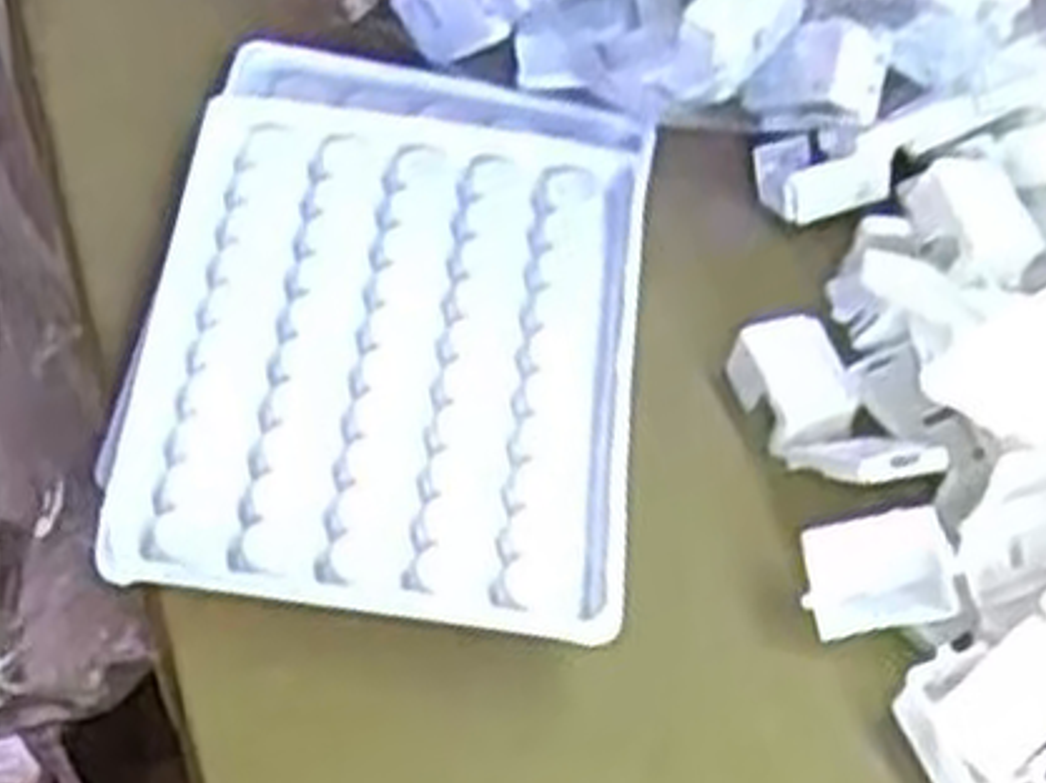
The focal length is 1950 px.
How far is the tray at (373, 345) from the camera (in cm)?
38.4
